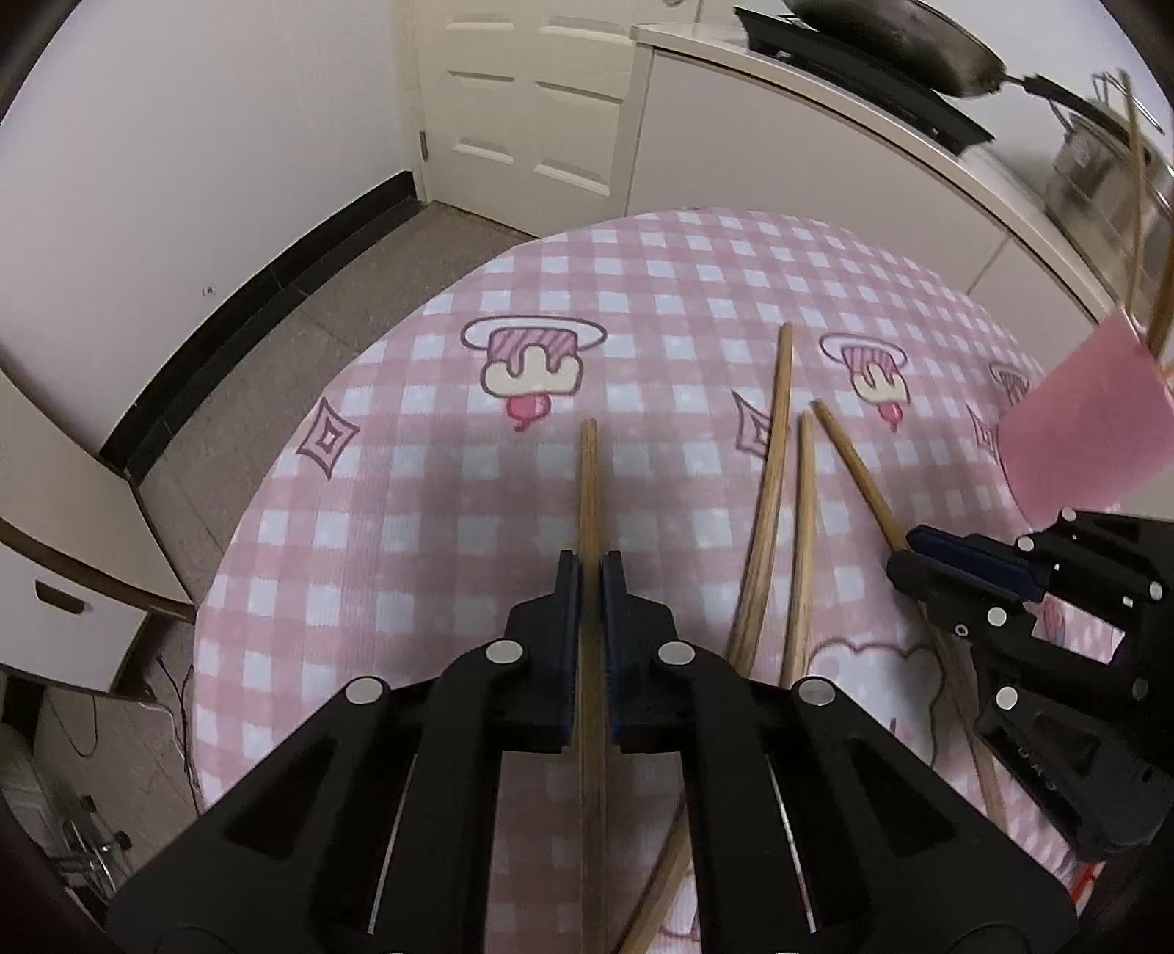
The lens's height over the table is 12.7 centimeters.
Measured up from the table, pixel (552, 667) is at 3.8 centimeters.
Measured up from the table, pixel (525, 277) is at 0.0 centimeters.
